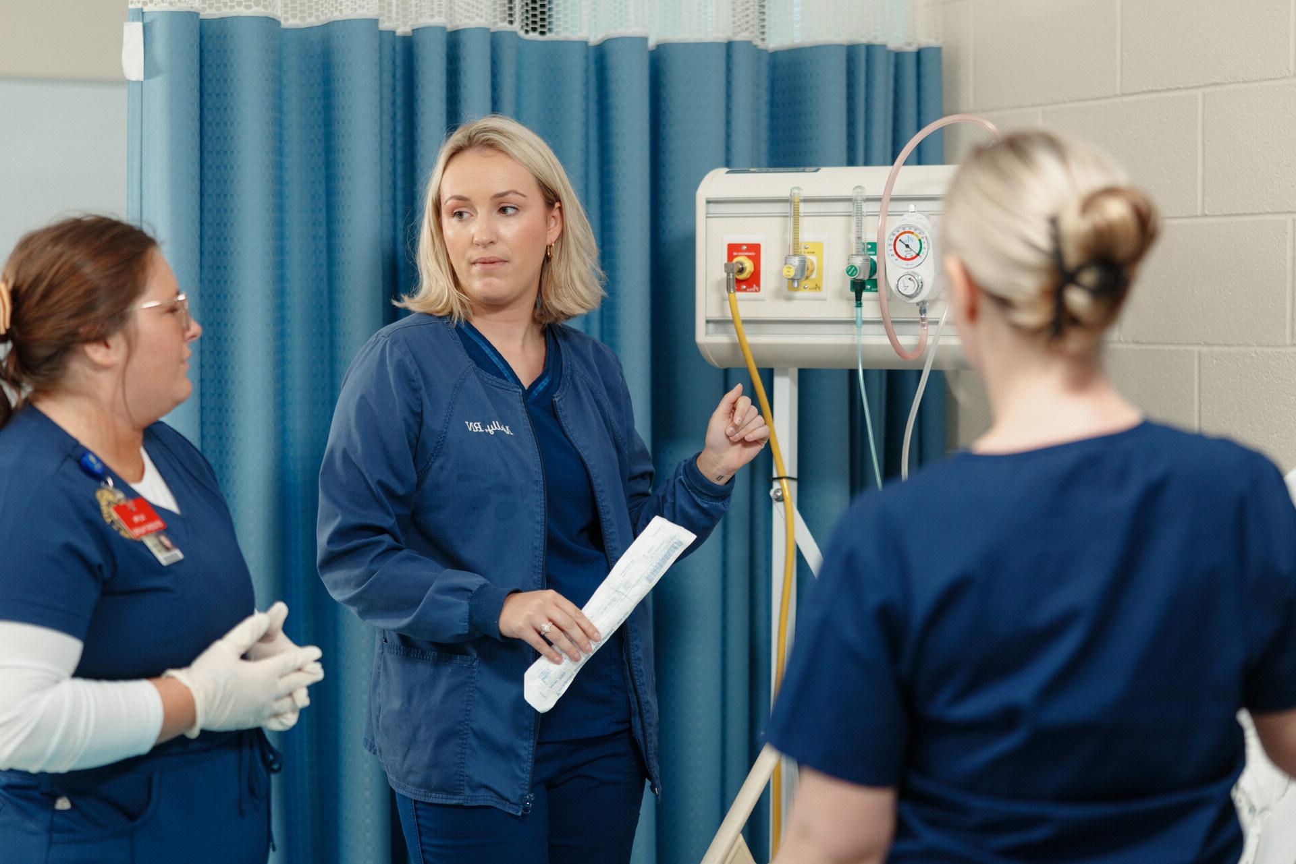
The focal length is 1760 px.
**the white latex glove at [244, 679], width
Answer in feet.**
0.4 feet.

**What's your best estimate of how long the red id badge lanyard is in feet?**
0.5 feet.

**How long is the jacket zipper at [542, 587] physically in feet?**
1.8 feet.

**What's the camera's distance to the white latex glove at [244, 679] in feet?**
6.5 feet.

